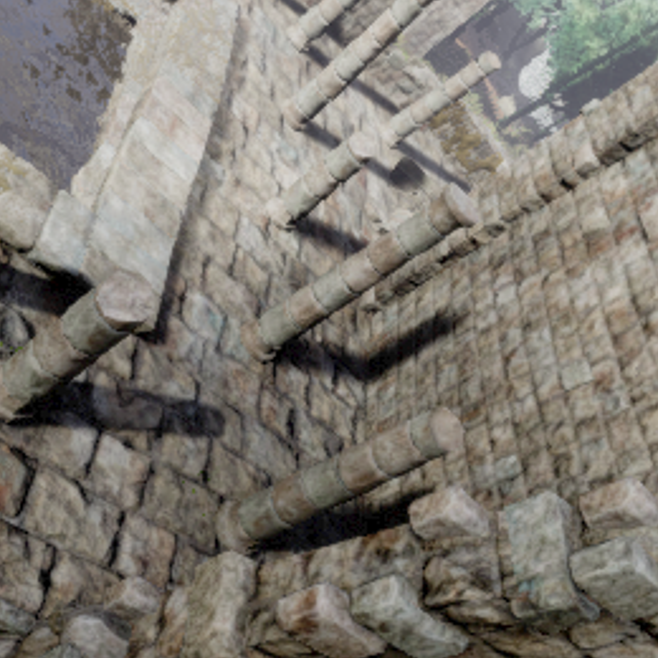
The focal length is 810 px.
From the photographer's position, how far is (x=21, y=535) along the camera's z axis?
791 cm

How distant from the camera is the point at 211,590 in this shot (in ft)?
18.0

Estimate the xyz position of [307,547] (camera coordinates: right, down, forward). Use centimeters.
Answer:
(-34, 314, 1136)

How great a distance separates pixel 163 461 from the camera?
32.7ft

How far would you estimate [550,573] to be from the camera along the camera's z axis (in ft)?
15.4

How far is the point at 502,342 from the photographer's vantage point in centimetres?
1321

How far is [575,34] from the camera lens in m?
38.5

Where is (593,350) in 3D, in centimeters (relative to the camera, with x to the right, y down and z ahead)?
(369, 35, 1188)

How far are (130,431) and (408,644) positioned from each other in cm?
564

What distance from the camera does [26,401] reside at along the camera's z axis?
822cm

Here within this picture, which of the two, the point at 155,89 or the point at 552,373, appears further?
the point at 155,89

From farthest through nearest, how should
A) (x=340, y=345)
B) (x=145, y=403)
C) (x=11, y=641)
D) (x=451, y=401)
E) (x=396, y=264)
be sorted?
(x=340, y=345), (x=451, y=401), (x=396, y=264), (x=145, y=403), (x=11, y=641)

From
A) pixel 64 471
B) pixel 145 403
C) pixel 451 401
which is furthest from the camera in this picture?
pixel 451 401

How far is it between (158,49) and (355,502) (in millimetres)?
8890

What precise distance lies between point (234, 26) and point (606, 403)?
1078 cm

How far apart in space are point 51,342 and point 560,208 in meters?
9.33

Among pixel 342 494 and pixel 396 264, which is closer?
pixel 342 494

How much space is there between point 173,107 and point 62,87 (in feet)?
6.18

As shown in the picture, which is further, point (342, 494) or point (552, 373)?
point (552, 373)

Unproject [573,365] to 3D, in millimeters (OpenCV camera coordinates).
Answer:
(3414, 568, 11871)

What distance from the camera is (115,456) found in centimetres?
939

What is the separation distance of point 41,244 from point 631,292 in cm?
814

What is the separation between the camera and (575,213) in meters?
13.8
